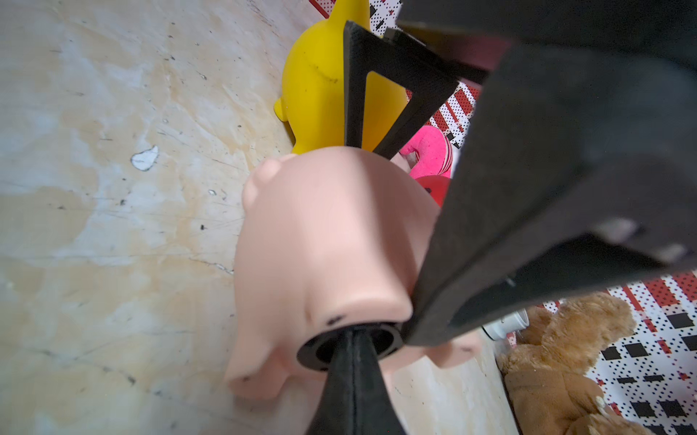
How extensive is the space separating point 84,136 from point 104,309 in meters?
0.071

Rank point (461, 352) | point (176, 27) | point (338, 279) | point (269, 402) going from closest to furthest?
point (338, 279)
point (461, 352)
point (269, 402)
point (176, 27)

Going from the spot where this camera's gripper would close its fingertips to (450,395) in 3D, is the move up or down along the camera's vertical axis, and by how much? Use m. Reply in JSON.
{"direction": "down", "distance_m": 0.115}

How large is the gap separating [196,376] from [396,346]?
0.082m

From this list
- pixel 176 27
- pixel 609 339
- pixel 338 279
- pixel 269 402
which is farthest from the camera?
pixel 609 339

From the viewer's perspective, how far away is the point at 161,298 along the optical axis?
0.101 m

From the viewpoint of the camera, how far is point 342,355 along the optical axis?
0.263ft

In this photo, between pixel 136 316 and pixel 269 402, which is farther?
pixel 269 402

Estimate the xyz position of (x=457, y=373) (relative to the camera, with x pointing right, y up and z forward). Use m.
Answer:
(0.116, -0.163, 0.266)

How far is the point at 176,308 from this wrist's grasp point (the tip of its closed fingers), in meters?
0.077

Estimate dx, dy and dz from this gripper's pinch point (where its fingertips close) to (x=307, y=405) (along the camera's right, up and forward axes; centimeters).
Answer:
(-2.3, -4.4, 3.3)

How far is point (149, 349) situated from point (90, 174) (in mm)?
72

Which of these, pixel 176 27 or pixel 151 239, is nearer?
pixel 151 239

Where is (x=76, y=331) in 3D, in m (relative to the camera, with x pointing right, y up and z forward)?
(-0.091, -0.037, 0.081)

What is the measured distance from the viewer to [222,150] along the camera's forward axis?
0.158 m

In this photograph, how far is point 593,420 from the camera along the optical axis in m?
0.247

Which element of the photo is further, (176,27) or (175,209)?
(176,27)

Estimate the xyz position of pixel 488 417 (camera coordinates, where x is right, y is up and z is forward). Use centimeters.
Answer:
(15.5, -21.6, 27.5)

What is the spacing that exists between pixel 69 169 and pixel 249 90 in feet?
0.454

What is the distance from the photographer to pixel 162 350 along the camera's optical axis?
0.311 ft

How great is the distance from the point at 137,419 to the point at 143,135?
0.380 feet

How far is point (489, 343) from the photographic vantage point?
15.04 inches

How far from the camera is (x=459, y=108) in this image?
63.3 cm

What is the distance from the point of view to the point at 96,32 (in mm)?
129

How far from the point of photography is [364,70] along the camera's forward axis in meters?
0.125

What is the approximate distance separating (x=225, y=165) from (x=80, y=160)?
64 mm

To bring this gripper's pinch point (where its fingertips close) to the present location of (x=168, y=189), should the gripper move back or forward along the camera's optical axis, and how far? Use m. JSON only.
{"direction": "forward", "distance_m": 0.027}
